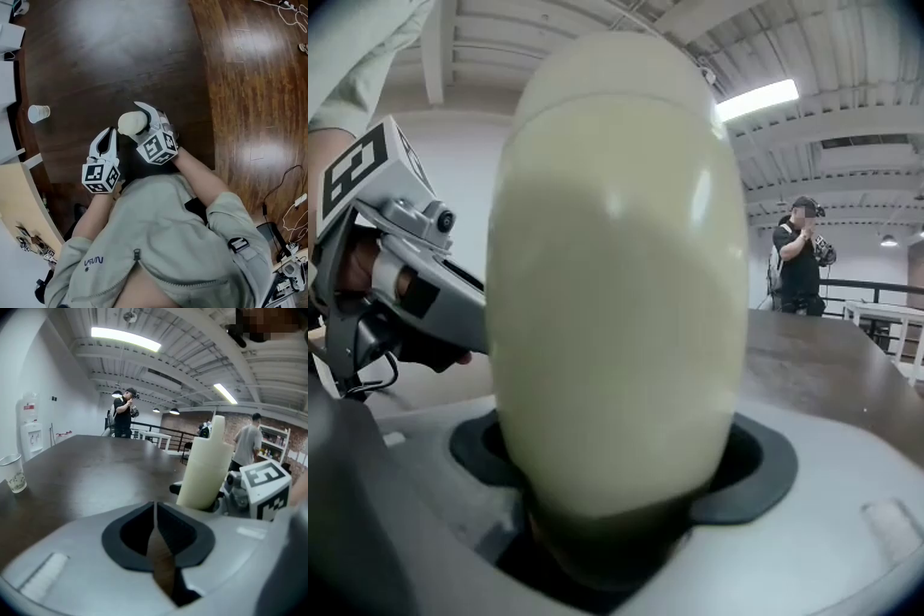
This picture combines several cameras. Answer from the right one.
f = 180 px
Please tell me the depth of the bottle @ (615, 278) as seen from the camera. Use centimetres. Depth: 4 centimetres.
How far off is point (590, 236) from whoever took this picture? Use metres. The depth is 0.04 metres.
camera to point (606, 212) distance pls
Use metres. Roughly 0.04 metres from the viewpoint.
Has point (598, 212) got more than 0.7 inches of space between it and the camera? yep
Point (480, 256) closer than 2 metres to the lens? yep
